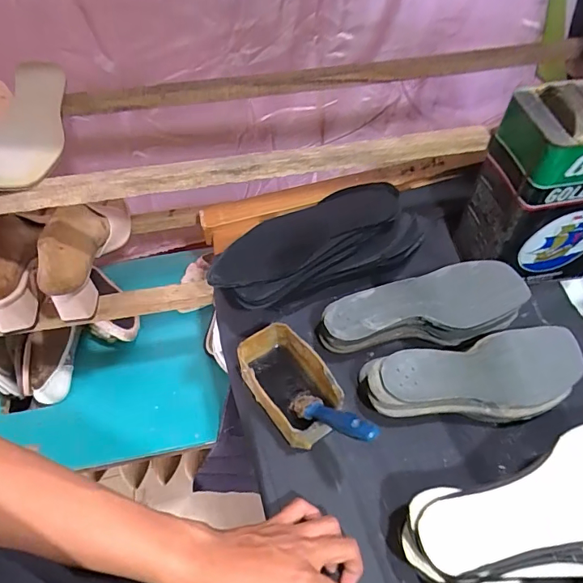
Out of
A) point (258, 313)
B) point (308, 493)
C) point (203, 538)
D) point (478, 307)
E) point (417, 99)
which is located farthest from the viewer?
point (417, 99)

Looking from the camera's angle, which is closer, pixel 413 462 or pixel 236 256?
pixel 413 462

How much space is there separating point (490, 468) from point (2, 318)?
64.5 centimetres

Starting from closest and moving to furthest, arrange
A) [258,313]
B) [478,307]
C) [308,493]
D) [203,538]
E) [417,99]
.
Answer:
[203,538] < [308,493] < [478,307] < [258,313] < [417,99]

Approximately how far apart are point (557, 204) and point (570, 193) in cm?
1.6

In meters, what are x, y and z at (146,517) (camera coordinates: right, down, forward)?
(-0.123, 0.192, 0.384)

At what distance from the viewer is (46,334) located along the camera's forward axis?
805mm

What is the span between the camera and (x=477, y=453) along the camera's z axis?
1.700 feet

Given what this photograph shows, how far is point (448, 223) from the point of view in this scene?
0.669 meters

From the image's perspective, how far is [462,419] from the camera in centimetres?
53.8

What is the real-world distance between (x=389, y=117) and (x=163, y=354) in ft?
2.295

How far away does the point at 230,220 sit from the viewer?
704mm

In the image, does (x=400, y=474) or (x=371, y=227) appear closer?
(x=400, y=474)

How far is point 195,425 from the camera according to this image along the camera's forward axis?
78.7 cm

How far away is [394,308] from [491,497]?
8.47 inches

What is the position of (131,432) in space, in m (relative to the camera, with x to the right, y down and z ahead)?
(-0.278, 0.246, 0.788)

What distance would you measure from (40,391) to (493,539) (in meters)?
0.719

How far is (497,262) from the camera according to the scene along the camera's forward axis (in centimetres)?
55.9

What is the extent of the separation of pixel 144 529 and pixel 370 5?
0.904m

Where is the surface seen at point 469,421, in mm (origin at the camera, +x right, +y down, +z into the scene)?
(211, 155, 540)

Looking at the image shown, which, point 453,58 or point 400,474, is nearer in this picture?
point 400,474

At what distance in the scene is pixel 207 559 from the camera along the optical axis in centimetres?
37.7

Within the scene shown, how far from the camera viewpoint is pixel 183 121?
93.2 centimetres
